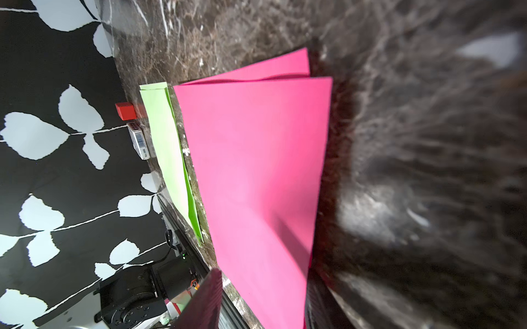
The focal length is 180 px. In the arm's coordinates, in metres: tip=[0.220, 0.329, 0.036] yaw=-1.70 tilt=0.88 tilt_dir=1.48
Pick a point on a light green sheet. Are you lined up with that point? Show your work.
Light green sheet: pixel (154, 91)
Going straight down, the gripper lands at: (287, 253)
Offset right in the picture ≈ -0.233 m
Offset up in the picture ≈ 0.058 m
Picture right, in the arm's axes = (cos(yaw), sin(yaw)) = (cos(-1.70), sin(-1.70)) = (-0.129, -0.992)
Picture up, in the arm's axes = (-sin(yaw), cos(yaw)) = (0.992, -0.129)
Move = offset right · picture right + offset up · picture up = -0.233 · (-0.129, -0.992) + 0.058 · (0.992, -0.129) = (0.088, 0.224) m
New position = tip + move = (0.220, 0.329) + (0.088, 0.224) = (0.308, 0.553) m
Distance to move = √(0.088² + 0.224²) = 0.241 m
Lined up (within 0.02 m)? 0.241 ≥ 0.02, so no
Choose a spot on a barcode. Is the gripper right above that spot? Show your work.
Barcode: pixel (140, 138)
Going straight down, the gripper lands at: (287, 253)
Offset right in the picture ≈ -0.440 m
Offset up in the picture ≈ -0.054 m, after correcting for the viewing angle (in raw pixels, the point is above the landing spot)
Picture right, in the arm's axes = (cos(yaw), sin(yaw)) = (cos(-1.70), sin(-1.70)) = (-0.129, -0.992)
Picture up, in the arm's axes = (-sin(yaw), cos(yaw)) = (0.992, -0.129)
Move = offset right · picture right + offset up · picture up = -0.440 · (-0.129, -0.992) + (-0.054) · (0.992, -0.129) = (0.003, 0.443) m
New position = tip + move = (0.220, 0.329) + (0.003, 0.443) = (0.223, 0.772) m
Distance to move = √(0.003² + 0.443²) = 0.443 m
Lined up (within 0.02 m)? 0.443 ≥ 0.02, so no
